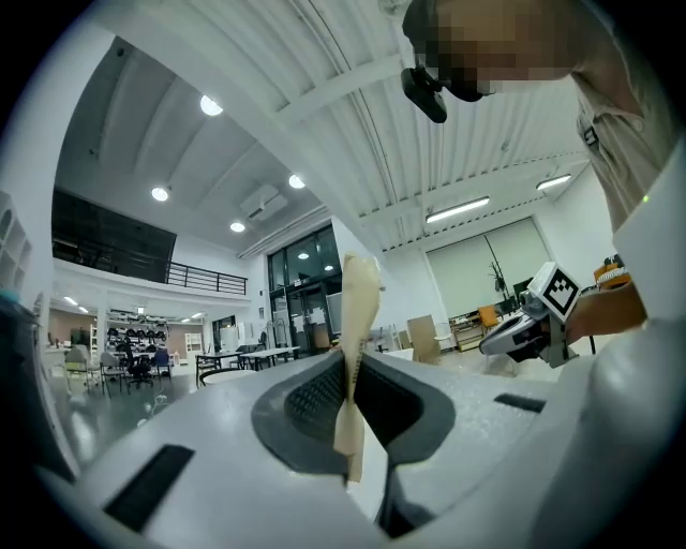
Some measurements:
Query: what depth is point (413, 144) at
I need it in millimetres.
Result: 1476 millimetres or so.
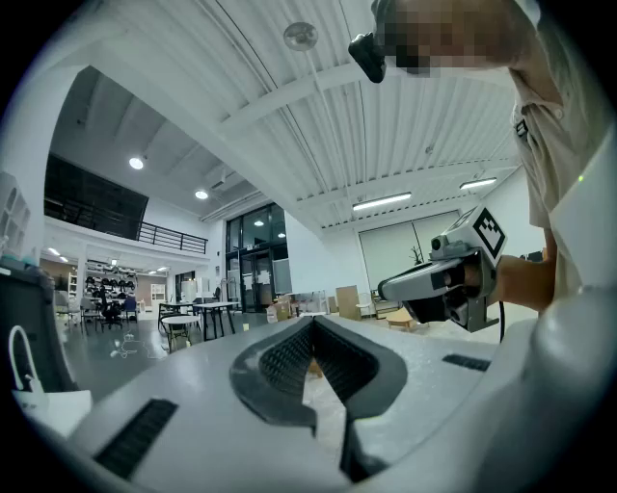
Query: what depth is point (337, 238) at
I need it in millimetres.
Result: 4669 millimetres or so.
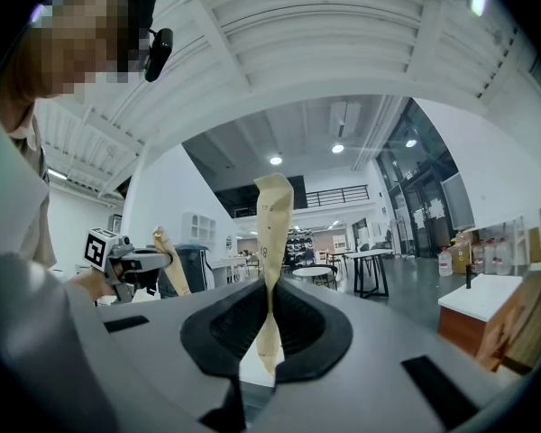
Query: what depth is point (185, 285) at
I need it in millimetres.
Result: 263 millimetres or so.
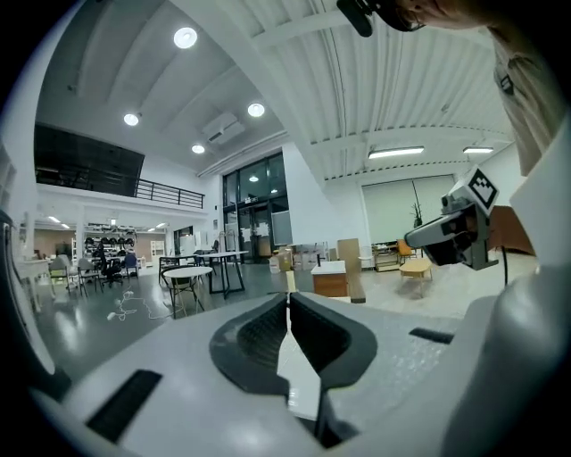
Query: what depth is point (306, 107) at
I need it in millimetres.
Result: 1493 millimetres or so.
